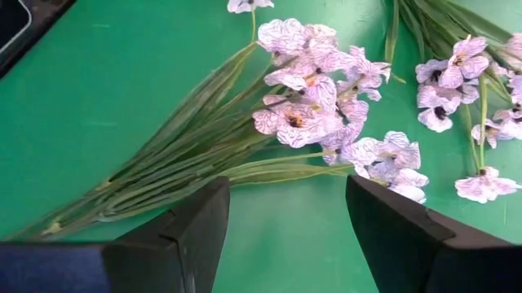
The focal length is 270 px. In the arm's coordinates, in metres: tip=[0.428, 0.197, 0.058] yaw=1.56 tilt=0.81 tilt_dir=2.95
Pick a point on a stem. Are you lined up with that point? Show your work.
Stem: pixel (483, 85)
Spot straight below the gripper: (258, 214)
Error right in the picture ≈ 0.157 m
Error up in the picture ≈ 0.090 m
Picture right, in the arm's axes = (cos(yaw), sin(yaw)) = (cos(1.56), sin(1.56)) = (0.011, 1.000)
Picture up, in the arm's axes = (-sin(yaw), cos(yaw)) = (-1.000, 0.011)
Move = error right × picture right + error up × picture up = 0.157 × (0.011, 1.000) + 0.090 × (-1.000, 0.011) = (-0.088, 0.158) m
Target = tip + move = (0.428, 0.197) + (-0.088, 0.158) = (0.340, 0.355) m
Length of the move = √((-0.088)² + 0.158²) = 0.181 m
Lined up (within 0.02 m)? 0.181 ≥ 0.02, so no
